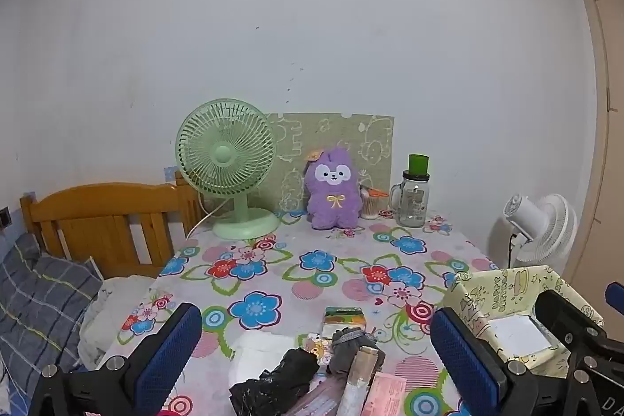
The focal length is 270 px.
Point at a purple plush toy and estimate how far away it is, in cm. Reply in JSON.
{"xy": [330, 178], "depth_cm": 68.5}
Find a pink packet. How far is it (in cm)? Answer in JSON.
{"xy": [382, 406], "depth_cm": 24.0}
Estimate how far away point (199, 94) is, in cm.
66.4
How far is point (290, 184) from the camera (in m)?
0.786
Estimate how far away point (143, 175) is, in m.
0.739
